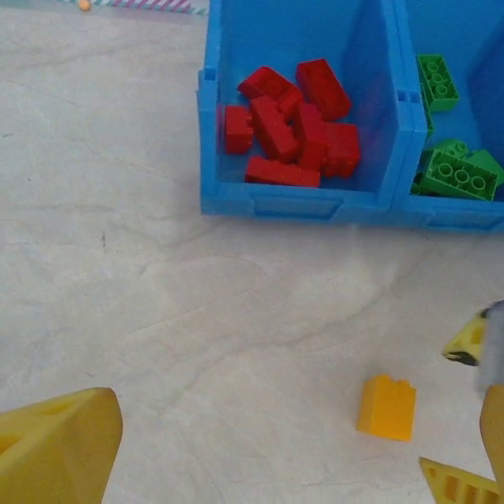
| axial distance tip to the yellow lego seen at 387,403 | 155 millimeters |
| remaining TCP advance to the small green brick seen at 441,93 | 401 millimeters |
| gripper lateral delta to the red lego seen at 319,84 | right 23 millimeters |
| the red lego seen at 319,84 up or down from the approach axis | up |
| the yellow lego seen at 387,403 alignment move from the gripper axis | right 67 millimeters / down 159 millimeters |
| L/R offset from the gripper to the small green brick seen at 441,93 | right 155 millimeters |
